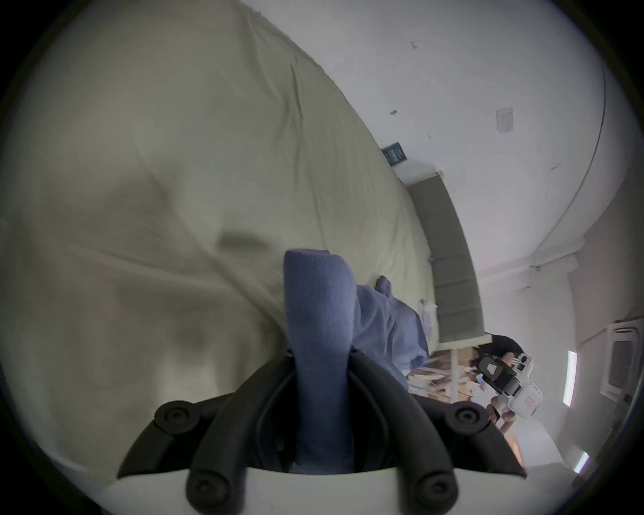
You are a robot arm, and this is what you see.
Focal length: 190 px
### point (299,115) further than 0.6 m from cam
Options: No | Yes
No

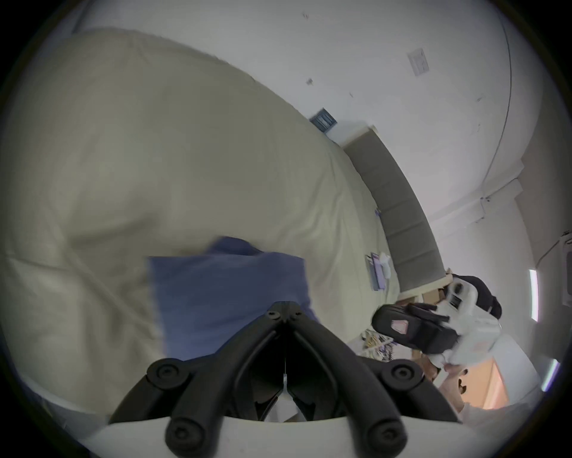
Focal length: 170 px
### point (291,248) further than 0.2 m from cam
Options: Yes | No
Yes

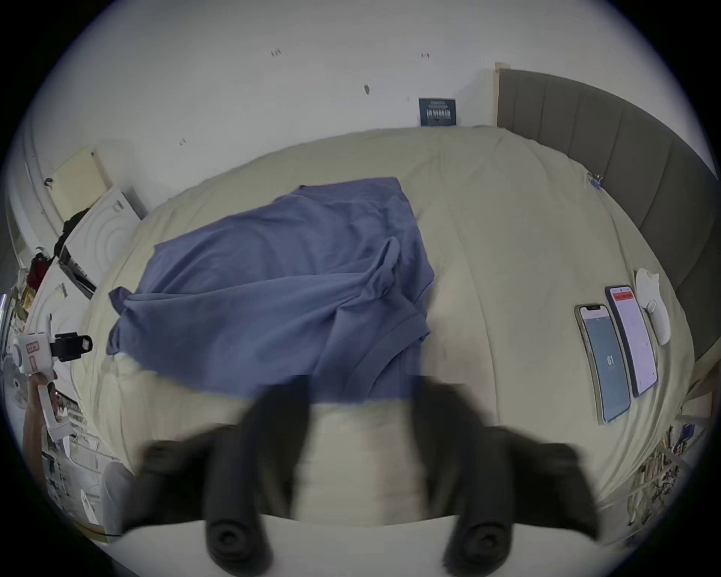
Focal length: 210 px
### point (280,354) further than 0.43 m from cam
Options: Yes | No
No

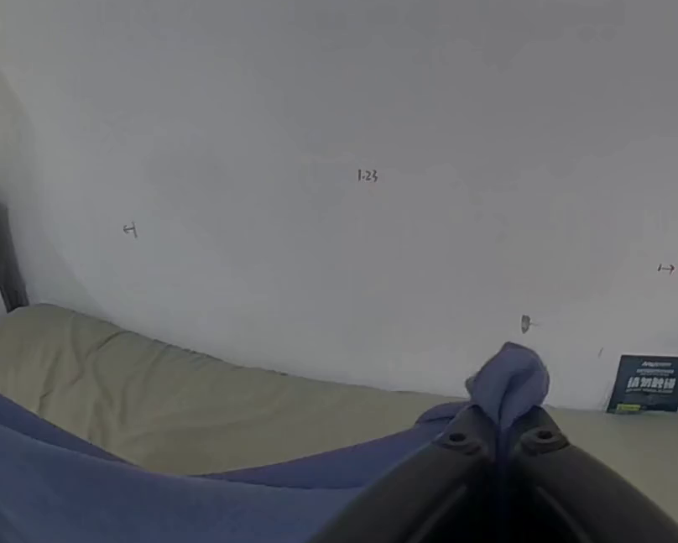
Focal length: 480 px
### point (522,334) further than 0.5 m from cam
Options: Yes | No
Yes

